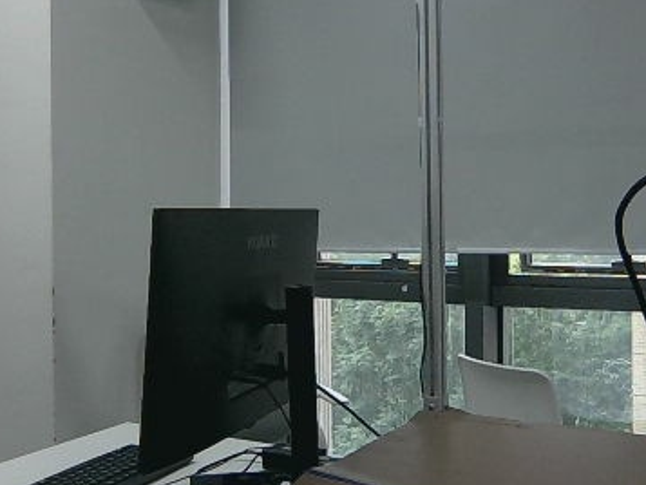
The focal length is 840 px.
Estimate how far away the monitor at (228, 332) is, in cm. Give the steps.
Real span: about 31.0 cm
Edge pixels: (228, 437), (229, 209)
Apparent span = sqrt((229 - 228)^2 + (437 - 209)^2) = 228 px
Distance from the camera = focal length * real span / apparent span = 840 * 31.0 / 228 = 114.2 cm
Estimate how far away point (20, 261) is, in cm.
224.2
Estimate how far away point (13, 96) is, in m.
2.24
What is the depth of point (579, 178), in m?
2.40
